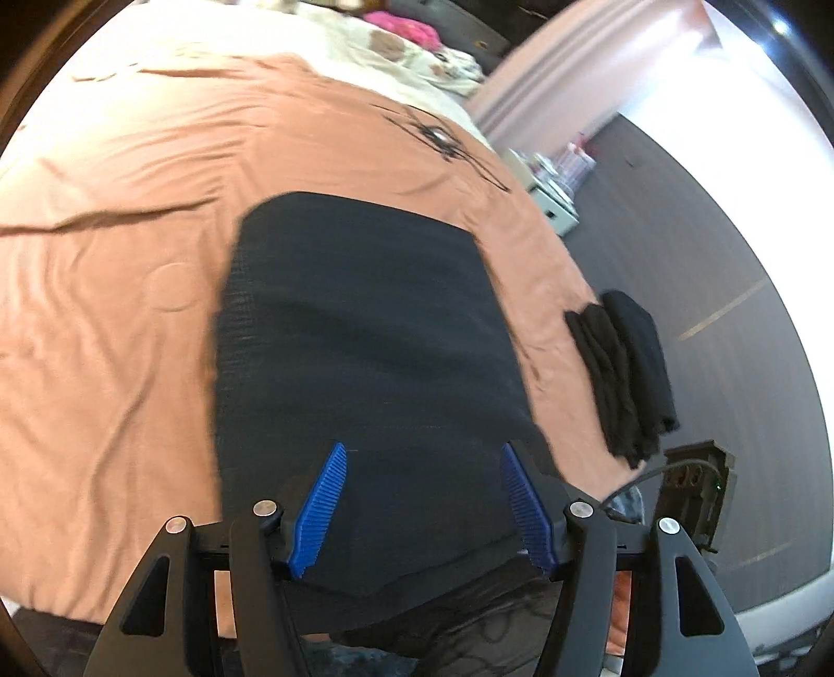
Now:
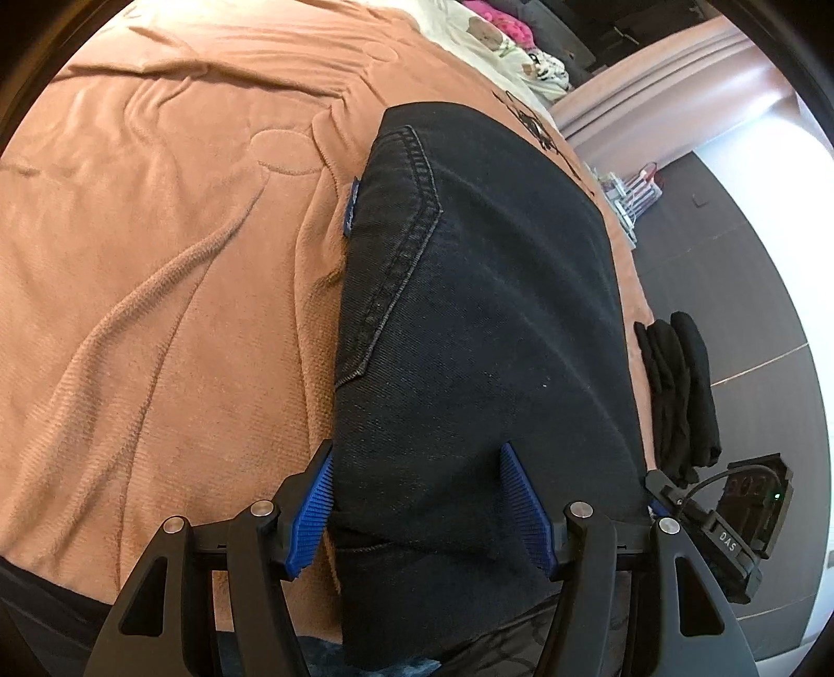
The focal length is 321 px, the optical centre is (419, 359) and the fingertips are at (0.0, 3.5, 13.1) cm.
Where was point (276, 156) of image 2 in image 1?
[166, 296]
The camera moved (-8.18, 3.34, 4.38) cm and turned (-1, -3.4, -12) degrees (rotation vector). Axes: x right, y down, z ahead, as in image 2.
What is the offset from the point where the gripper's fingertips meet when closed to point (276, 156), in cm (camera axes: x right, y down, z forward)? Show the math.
Match in image 1: (166, 296)
Lens distortion: too large to triangulate
Depth ≈ 14.9 cm
Right of the camera ≈ -8.5 cm
Down from the camera ≈ -12.1 cm
From the fingertips = (right, down, depth) - fingertips = (-8.5, -12.1, 14.9) - (0.0, 3.5, 13.1) = (-8.5, -15.6, 1.8) cm
Is that point where the fingertips would close? no
